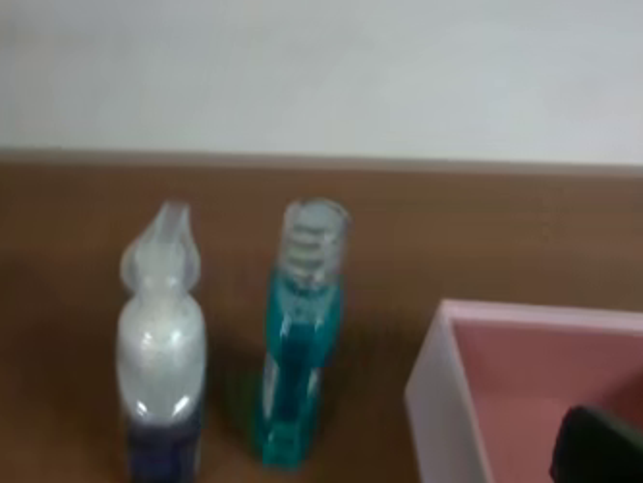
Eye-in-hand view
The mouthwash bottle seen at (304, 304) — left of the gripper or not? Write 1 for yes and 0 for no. 0
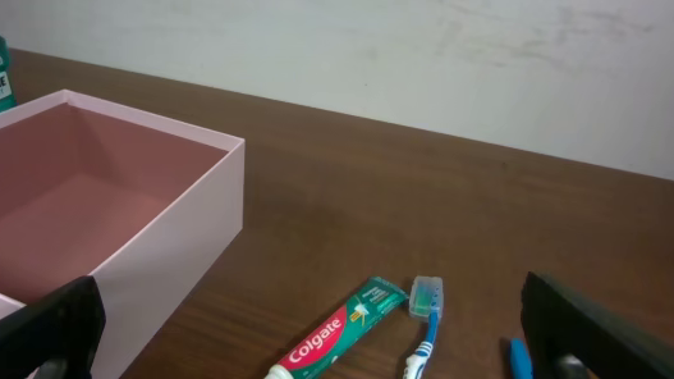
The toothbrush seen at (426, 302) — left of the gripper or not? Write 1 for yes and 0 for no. 0
